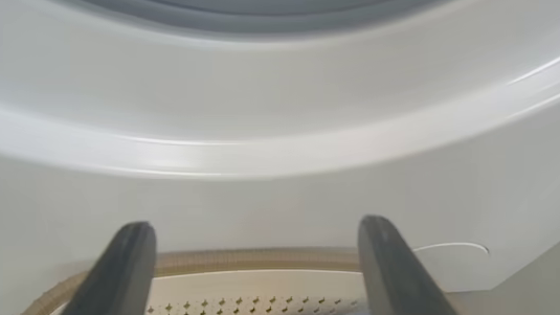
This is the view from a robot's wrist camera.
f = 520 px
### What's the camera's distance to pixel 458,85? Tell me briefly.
The depth is 26.0 centimeters.

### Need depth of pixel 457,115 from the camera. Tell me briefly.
I'd say 26.9 centimeters.

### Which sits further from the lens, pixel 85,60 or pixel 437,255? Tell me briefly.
Pixel 437,255 is deeper.

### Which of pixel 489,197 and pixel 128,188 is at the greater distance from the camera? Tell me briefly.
Pixel 489,197 is further away.

